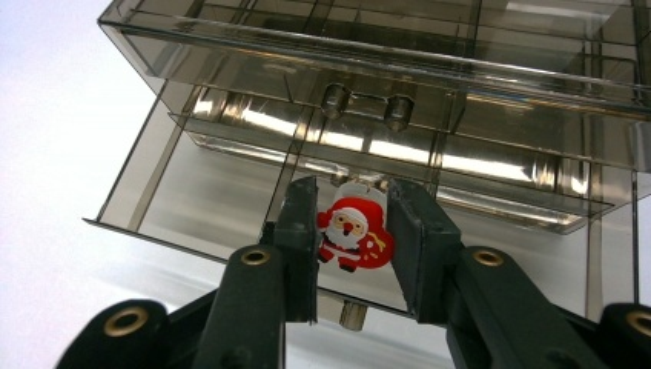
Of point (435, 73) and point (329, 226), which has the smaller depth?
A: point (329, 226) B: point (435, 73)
A: point (329, 226)
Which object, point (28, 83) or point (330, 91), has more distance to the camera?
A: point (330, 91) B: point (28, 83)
B: point (28, 83)
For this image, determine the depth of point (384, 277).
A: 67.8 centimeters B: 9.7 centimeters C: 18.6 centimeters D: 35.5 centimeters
C: 18.6 centimeters
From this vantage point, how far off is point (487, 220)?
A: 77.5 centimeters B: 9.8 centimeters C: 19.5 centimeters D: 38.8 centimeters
C: 19.5 centimeters
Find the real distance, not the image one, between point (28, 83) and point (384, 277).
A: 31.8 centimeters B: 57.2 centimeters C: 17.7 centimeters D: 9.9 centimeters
A: 31.8 centimeters
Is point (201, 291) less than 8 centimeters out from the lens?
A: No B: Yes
A: No
